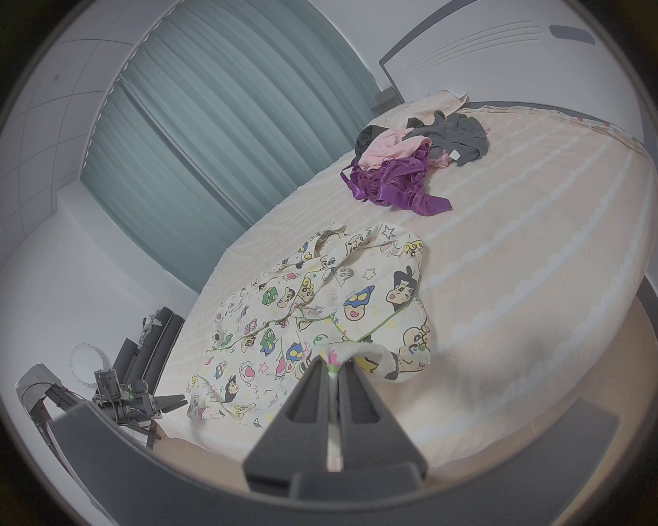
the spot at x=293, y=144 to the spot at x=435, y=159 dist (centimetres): 138.9
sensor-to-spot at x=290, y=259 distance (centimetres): 43.6
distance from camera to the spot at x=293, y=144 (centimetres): 134.4
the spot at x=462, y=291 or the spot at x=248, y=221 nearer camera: spot at x=462, y=291
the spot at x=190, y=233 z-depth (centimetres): 172.4
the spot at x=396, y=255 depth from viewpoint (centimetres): 26.0
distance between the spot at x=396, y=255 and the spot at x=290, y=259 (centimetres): 26.5
